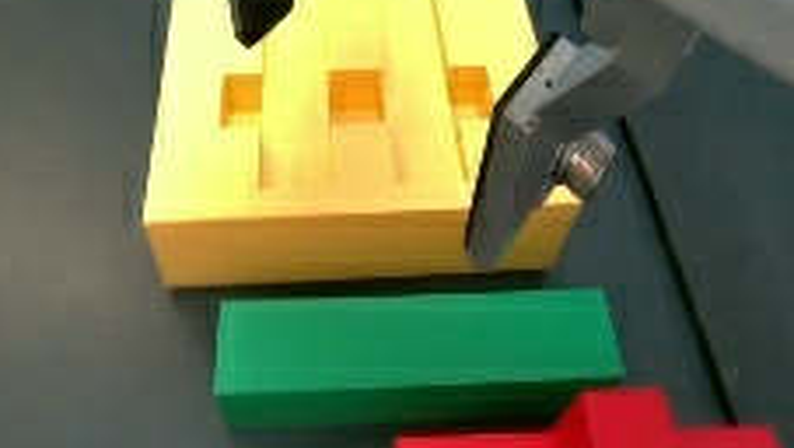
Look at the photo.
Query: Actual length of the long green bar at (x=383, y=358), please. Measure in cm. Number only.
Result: 19.6
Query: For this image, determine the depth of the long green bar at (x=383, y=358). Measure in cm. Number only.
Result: 26.5
